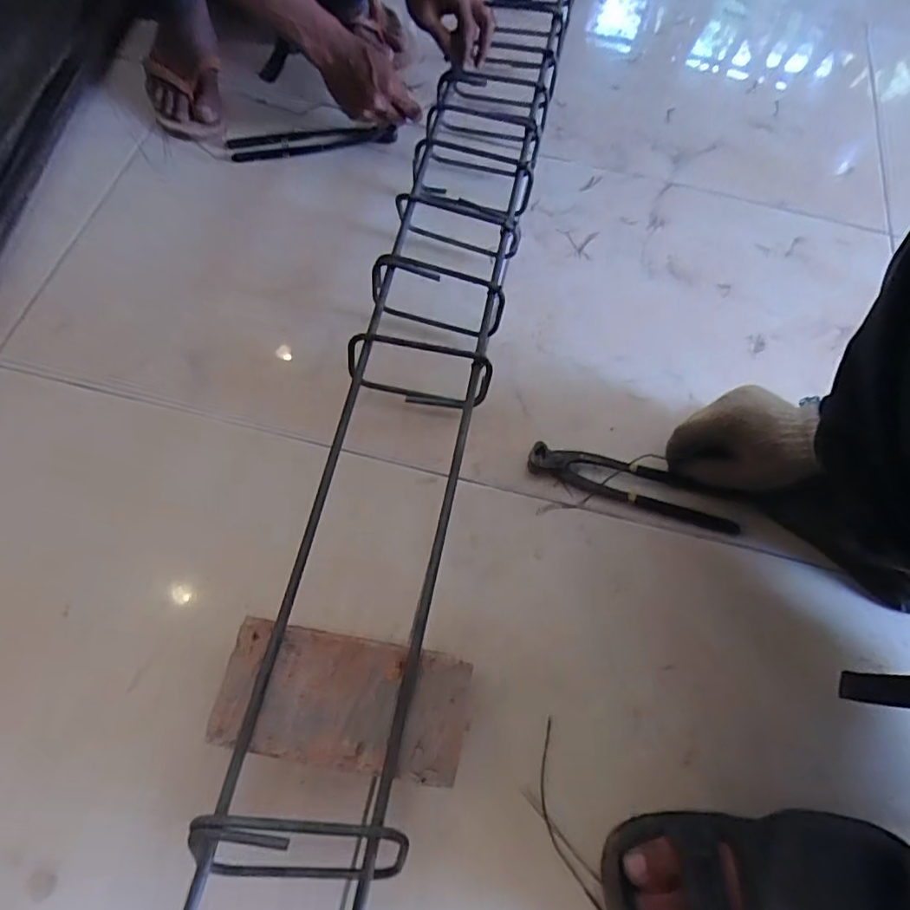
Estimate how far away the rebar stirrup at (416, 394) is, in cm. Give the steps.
Edges: (347, 358), (490, 383)
Actual size across the view ≈ 14.3 cm
Size in pixels = √((490 − 347)² + (383 − 358)²) = 145 px
Focal length ≈ 550 px
Distance from the camera = focal length × actual size ÷ size in pixels = 550 × 14.3 ÷ 145 = 54.2 cm
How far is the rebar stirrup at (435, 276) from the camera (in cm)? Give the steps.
Edges: (371, 272), (503, 313)
Actual size across the view ≈ 14.8 cm
Size in pixels = √((503 − 371)² + (313 − 272)²) = 138 px
Distance from the camera = focal length × actual size ÷ size in pixels = 550 × 14.8 ÷ 138 = 59.0 cm
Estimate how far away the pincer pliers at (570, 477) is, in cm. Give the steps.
Edges: (526, 461), (740, 526)
Actual size across the view ≈ 23.4 cm
Size in pixels = √((740 − 526)² + (526 − 461)²) = 224 px
Distance from the camera = focal length × actual size ÷ size in pixels = 550 × 23.4 ÷ 224 = 57.5 cm
